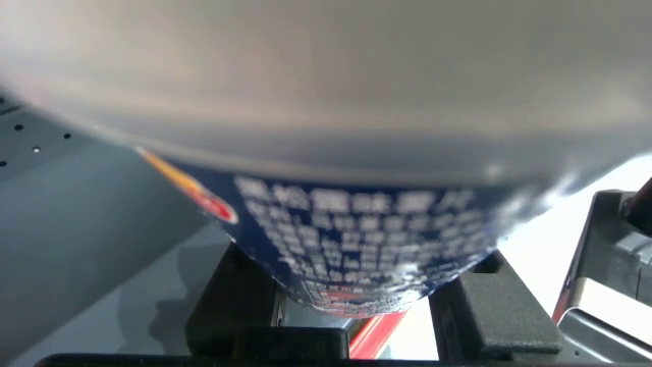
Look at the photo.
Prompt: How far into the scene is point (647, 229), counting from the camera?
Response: 42.9 cm

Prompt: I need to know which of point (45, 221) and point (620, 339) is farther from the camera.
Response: point (620, 339)

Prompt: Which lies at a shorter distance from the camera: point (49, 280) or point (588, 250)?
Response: point (49, 280)

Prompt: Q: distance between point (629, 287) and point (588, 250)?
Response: 5.9 cm

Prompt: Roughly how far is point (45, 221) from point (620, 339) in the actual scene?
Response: 56.3 cm

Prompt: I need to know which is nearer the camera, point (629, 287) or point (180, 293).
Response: point (180, 293)

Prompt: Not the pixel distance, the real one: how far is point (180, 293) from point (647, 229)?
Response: 55.6 cm

